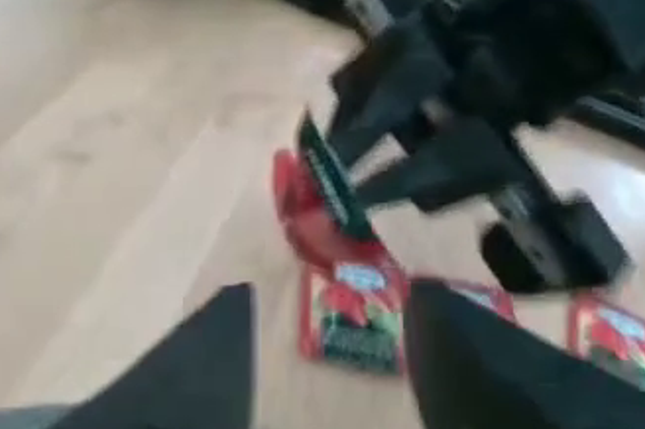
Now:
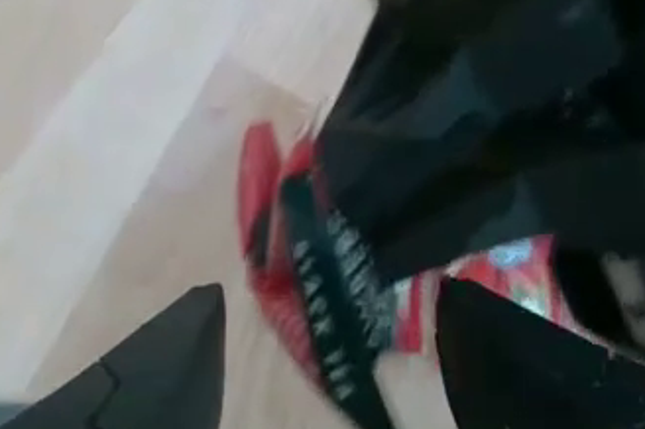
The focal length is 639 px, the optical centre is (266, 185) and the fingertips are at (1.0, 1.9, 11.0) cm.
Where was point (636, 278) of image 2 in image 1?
[525, 228]
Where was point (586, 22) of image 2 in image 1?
[432, 61]
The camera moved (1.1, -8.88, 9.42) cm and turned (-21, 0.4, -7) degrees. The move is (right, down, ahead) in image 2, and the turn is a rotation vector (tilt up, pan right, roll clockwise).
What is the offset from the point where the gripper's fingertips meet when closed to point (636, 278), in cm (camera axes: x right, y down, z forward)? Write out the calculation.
In image 1: (525, 228)
Lens distortion: small
Without the rotation = (525, 228) rotated by (21, -0.4, 7) degrees = (536, 22)
Parallax in y = 22 - 278 = -256 px
Pixels from centre = 22 - 185 = -163 px
Depth = (focal length * move down - pixels from centre * move ahead) / parallax = (639 * (-8.88) - (-163) * 9.42) / (-256) = (-5674.32 - (-1535.46)) / (-256) = -4138.86 / (-256) = 16.2 cm
Right of the camera = (x - centre x) * depth / focal length = (636 - 266) * 16.2 / 639 = 9.4 cm
Down from the camera = (y - centre y) * depth / focal length = (278 - 185) * 16.2 / 639 = 2.4 cm
From the fingertips = (right, down, depth) - fingertips = (9.4, 2.4, 16.2) - (1.0, 1.9, 11.0) = (8.4, 0.5, 5.2) cm
Between the fingers? no
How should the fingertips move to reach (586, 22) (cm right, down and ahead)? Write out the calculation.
In image 1: (432, 61)
Lens distortion: small
Without the rotation = (432, 61) rotated by (21, -0.4, 7) degrees = (483, -187)
Parallax in y = -187 - 22 = -209 px
Pixels from centre = -187 - 185 = -372 px
Depth = (focal length * move down - pixels from centre * move ahead) / parallax = (639 * (-8.88) - (-372) * 9.42) / (-209) = (-5674.32 - (-3504.24)) / (-209) = -2170.08 / (-209) = 10.4 cm
Right of the camera = (x - centre x) * depth / focal length = (586 - 266) * 10.4 / 639 = 5.2 cm
Down from the camera = (y - centre y) * depth / focal length = (22 - 185) * 10.4 / 639 = -2.7 cm
From the fingertips = (right, down, depth) - fingertips = (5.2, -2.7, 10.4) - (1.0, 1.9, 11.0) = (4.2, -4.6, -0.6) cm
Between the fingers? no
